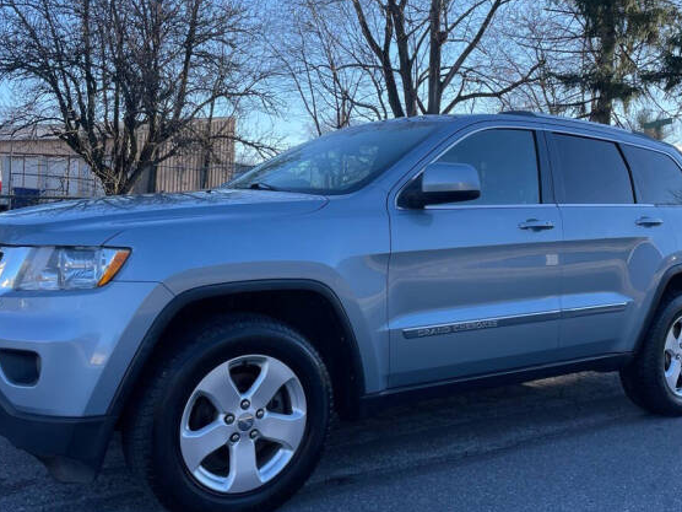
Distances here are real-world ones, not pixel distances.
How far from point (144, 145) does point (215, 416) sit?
10.1m

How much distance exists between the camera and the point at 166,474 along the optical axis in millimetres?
3229

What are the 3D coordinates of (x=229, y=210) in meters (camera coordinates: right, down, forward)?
(-0.49, -0.20, 3.56)

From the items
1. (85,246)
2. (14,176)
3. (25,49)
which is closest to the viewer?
(85,246)

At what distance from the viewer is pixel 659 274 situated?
5023 mm

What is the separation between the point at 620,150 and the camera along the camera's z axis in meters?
5.18

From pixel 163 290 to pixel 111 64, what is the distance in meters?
10.3

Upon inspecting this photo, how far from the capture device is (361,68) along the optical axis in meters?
23.9

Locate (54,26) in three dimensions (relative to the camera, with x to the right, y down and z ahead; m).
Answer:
(-4.45, -3.58, 12.60)

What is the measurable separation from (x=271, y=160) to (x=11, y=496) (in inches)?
96.8

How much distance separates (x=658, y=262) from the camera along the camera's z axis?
16.5ft

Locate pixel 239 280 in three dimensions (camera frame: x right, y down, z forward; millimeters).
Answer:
(-426, 103, 3392)

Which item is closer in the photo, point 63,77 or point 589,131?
point 589,131

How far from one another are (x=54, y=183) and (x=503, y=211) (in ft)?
95.0

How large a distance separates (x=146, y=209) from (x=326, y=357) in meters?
1.12

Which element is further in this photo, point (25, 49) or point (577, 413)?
point (25, 49)

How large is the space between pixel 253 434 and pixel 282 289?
0.64 m

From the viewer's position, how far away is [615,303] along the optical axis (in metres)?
4.76

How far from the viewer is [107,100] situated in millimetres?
12773

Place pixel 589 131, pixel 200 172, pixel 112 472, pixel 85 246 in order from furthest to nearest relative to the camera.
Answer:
pixel 200 172 > pixel 589 131 > pixel 112 472 > pixel 85 246

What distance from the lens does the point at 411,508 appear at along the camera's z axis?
145 inches

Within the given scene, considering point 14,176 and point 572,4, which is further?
point 14,176

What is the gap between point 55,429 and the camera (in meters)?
3.09
